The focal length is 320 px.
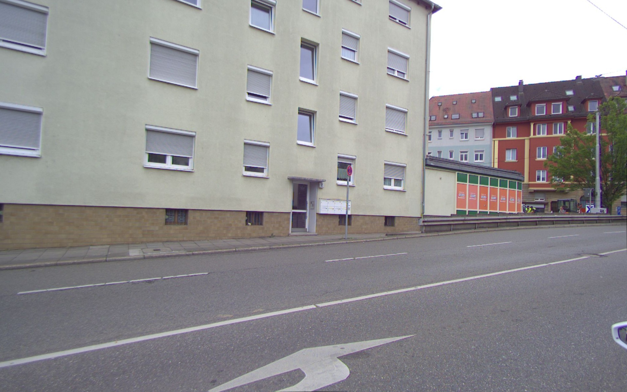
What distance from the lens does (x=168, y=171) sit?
37.0 ft

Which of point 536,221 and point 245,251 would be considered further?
point 536,221

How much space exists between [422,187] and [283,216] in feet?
28.7

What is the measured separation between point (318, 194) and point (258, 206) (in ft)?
9.65

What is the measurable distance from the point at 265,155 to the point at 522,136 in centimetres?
4947

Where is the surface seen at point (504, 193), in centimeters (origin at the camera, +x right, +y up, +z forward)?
(1331, 32, 2273)

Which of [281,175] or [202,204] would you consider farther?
[281,175]

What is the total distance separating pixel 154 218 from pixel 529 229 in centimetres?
1770

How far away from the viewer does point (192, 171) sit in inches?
461

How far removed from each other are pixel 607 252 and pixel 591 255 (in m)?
1.05

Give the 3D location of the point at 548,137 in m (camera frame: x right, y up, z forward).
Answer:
(34.03, 8.53, 46.99)

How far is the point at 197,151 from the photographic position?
38.8ft

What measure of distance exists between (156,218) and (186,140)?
285 cm

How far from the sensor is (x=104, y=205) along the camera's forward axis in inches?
407

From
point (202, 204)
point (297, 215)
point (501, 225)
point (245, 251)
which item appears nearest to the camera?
point (245, 251)

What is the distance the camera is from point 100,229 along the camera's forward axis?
1027 centimetres

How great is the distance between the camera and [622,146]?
86.5 ft

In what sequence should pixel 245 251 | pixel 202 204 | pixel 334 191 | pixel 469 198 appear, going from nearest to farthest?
1. pixel 245 251
2. pixel 202 204
3. pixel 334 191
4. pixel 469 198

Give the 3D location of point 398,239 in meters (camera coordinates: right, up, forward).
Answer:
(3.30, -1.57, 12.79)

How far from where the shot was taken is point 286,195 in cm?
1372

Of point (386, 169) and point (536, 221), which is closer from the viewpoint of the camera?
point (386, 169)

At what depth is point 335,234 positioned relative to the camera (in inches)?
549

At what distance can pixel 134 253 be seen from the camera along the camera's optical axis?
29.3ft
